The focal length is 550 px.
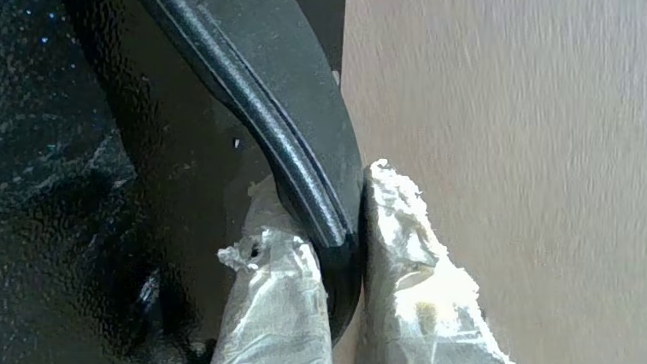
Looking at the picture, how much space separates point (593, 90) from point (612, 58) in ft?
0.053

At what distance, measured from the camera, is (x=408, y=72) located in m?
0.295

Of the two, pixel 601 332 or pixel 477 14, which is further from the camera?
pixel 601 332

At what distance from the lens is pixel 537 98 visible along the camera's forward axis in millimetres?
271

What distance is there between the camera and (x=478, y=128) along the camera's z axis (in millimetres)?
295

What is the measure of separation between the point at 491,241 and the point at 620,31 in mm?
139

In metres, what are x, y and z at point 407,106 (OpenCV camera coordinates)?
(0.045, -0.041, 0.307)

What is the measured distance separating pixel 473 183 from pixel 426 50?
0.265 ft

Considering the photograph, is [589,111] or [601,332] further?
[601,332]

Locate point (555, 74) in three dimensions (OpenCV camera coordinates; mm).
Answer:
(106, -48, 260)

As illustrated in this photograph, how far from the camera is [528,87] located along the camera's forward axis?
26.9cm

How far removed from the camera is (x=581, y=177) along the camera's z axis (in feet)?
0.927

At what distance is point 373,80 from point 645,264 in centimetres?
17.4

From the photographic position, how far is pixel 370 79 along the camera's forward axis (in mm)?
308

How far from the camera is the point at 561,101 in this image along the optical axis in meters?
0.266

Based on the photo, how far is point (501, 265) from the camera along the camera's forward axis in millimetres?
340

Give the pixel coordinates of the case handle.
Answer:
[262, 87]
